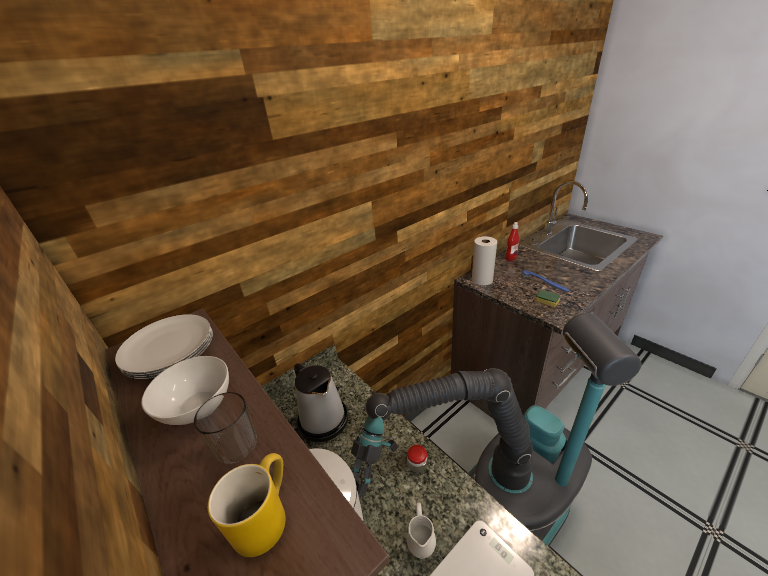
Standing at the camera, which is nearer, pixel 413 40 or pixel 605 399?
pixel 413 40

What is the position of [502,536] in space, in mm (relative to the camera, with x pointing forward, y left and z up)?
(941, -313, -657)

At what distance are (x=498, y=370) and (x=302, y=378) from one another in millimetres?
634

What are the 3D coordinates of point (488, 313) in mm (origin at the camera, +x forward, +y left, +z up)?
(1843, -541, -132)

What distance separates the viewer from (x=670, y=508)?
1.70 m

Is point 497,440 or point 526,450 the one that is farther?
point 497,440

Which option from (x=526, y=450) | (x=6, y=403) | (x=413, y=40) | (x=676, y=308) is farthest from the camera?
(x=676, y=308)

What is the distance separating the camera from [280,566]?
0.47 metres

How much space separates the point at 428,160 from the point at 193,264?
0.98m

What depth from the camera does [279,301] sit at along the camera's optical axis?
49.52 inches

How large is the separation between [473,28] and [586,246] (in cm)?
161.1

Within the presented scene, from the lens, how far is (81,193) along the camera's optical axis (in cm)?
80.4

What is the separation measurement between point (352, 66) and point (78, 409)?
3.624ft

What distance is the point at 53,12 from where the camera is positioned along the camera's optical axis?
67.9 centimetres

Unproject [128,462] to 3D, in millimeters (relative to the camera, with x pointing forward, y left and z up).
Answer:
(594, 427, -291)

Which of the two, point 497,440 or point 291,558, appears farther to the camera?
point 497,440

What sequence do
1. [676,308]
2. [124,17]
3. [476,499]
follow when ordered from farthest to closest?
[676,308], [476,499], [124,17]

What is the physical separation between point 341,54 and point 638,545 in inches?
90.43

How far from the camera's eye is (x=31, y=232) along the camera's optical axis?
0.77m

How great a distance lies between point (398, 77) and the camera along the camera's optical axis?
1.23m

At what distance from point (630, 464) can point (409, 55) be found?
2222mm

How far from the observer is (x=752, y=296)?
1.99 m

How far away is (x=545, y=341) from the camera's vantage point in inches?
64.38
